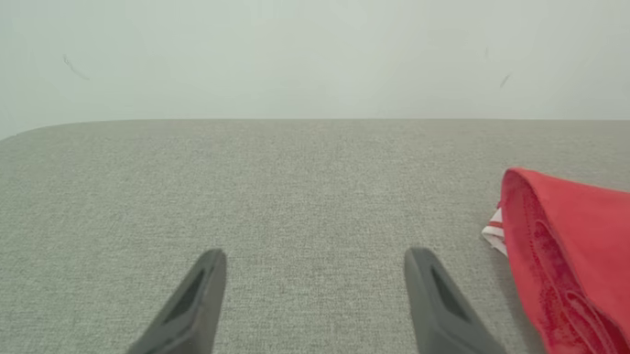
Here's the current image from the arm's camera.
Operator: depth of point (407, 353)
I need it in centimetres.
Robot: 19.7 centimetres
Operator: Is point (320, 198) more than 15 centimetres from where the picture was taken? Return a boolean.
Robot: true
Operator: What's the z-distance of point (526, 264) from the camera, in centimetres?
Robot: 22.0 centimetres
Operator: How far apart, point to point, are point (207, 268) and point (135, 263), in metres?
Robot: 0.180 metres
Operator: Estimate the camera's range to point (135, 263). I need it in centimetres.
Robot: 25.5 centimetres
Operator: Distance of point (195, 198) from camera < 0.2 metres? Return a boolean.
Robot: false
